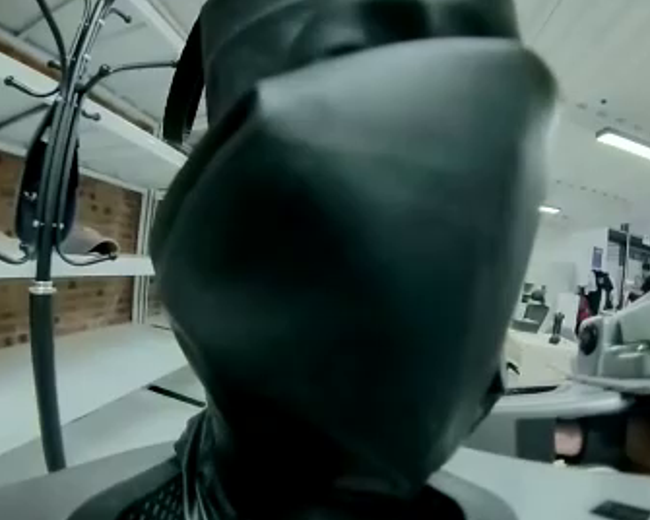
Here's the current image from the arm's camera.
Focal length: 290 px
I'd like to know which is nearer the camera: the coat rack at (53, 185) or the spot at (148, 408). the coat rack at (53, 185)
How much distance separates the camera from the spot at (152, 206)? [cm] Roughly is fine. approximately 164 cm
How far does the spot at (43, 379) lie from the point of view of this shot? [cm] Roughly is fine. approximately 39 cm
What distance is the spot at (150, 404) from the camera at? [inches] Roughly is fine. approximately 53 in
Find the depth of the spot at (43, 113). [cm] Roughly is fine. approximately 58 cm
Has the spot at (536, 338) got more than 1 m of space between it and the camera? yes
